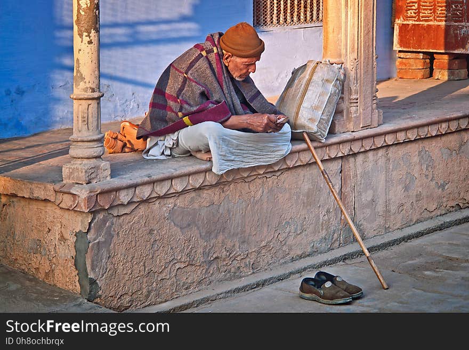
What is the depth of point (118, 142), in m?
10.875
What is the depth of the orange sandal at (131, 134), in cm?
1086.7
